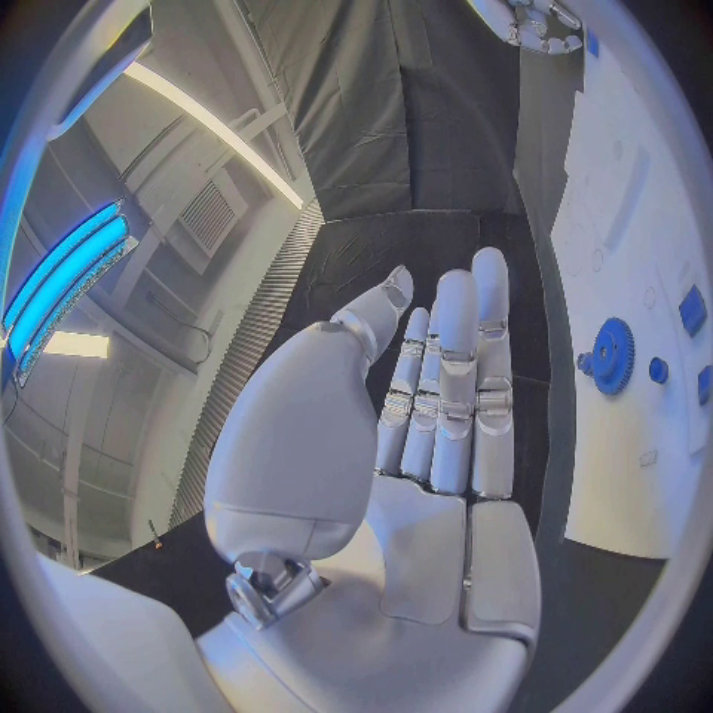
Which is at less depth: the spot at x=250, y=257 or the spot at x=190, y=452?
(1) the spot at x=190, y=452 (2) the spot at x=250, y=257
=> 1
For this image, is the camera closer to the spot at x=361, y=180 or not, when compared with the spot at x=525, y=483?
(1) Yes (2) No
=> 2
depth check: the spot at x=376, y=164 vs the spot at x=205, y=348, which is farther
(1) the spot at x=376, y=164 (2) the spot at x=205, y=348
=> 2
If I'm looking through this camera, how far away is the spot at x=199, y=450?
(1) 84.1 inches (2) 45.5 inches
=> 2
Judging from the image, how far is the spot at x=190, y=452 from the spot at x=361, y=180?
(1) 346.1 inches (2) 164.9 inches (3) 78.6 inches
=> 3
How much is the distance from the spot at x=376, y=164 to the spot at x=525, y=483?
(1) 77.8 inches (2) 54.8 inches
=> 2
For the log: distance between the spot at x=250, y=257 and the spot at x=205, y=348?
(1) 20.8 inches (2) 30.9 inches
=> 2
